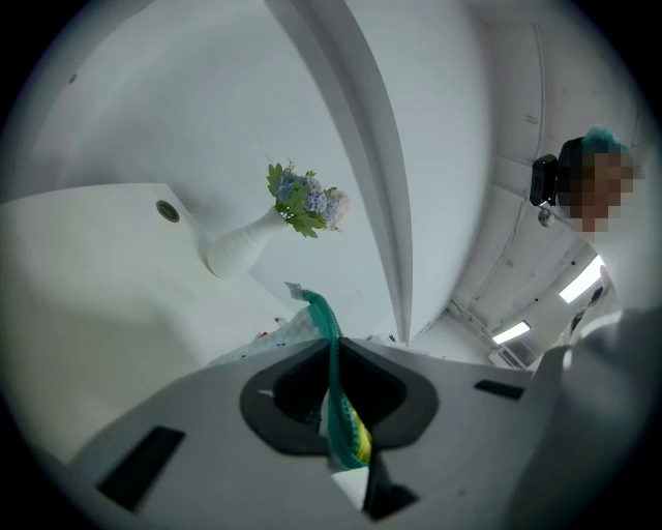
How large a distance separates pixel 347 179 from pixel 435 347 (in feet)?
16.645

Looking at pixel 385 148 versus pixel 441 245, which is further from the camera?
pixel 441 245

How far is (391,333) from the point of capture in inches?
101.04

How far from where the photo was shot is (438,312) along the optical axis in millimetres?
3389

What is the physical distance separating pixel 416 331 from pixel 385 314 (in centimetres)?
214.0

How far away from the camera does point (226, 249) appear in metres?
0.291

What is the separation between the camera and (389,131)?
0.463 meters

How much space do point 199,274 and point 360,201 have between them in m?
0.696

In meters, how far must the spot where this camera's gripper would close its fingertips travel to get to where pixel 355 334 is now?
1.768

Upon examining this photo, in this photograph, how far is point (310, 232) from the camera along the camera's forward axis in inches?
14.79

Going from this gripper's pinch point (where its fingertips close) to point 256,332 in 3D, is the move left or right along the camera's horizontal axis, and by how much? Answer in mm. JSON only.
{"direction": "left", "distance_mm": 177}

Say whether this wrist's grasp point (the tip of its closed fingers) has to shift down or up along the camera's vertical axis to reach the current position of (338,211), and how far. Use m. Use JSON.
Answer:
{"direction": "up", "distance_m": 0.158}

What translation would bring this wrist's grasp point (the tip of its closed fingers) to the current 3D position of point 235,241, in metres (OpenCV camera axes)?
(-0.213, -0.102, 0.187)

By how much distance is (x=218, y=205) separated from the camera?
44.1 centimetres

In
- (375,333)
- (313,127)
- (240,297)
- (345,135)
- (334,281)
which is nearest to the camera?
(240,297)

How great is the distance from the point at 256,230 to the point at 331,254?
0.530 meters

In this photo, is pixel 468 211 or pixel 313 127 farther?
pixel 468 211

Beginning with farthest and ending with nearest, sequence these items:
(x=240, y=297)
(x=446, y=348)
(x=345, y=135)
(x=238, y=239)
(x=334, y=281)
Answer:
(x=446, y=348)
(x=334, y=281)
(x=345, y=135)
(x=240, y=297)
(x=238, y=239)

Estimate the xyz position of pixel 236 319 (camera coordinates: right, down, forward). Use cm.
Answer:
(-19.5, 11.1, 27.8)

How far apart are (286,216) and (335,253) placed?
0.520 metres

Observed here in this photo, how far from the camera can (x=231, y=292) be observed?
12.63 inches

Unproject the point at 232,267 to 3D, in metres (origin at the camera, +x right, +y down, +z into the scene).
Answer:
(-0.222, 0.006, 0.311)

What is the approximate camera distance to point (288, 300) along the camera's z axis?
85.6 cm

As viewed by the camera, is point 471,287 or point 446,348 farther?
point 446,348

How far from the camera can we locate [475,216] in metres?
1.335

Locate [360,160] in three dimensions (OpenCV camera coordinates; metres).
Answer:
(0.120, -0.448, 0.595)

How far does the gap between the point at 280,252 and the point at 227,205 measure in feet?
0.947
